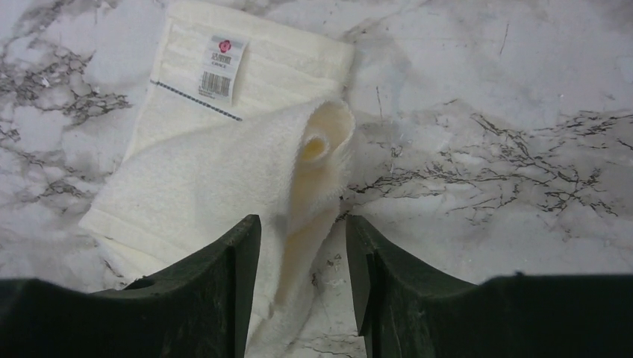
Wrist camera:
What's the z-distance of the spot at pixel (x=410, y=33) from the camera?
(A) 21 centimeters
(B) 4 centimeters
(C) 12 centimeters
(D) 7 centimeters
A
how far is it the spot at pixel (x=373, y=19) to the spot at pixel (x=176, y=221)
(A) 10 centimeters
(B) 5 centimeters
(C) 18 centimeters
C
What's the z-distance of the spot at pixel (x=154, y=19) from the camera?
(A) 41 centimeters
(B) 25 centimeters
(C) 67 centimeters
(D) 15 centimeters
B
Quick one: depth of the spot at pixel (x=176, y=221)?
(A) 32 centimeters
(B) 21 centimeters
B
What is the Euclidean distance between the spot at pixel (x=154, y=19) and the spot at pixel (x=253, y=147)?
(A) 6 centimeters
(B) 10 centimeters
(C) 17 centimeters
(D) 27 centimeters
C
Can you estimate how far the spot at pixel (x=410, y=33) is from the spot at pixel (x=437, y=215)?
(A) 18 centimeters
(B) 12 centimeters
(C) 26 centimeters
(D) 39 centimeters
B
